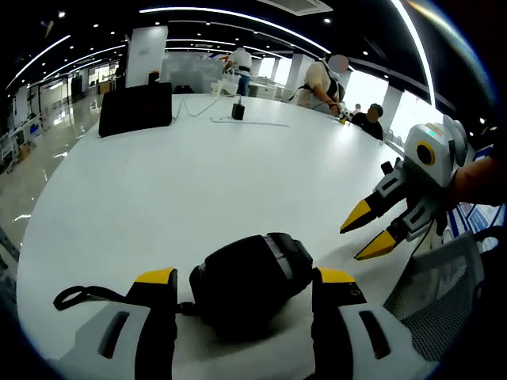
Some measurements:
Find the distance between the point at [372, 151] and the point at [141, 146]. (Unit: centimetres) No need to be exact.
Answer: approx 107 cm
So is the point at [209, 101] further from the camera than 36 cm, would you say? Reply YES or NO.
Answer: YES
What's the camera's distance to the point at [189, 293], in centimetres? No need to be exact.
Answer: 13 cm from the camera.
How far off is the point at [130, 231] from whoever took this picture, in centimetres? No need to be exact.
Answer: About 17 cm.
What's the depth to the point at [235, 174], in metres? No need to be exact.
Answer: Depth: 0.30 m.
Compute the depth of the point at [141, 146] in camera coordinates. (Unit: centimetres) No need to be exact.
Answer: Roughly 32 cm.
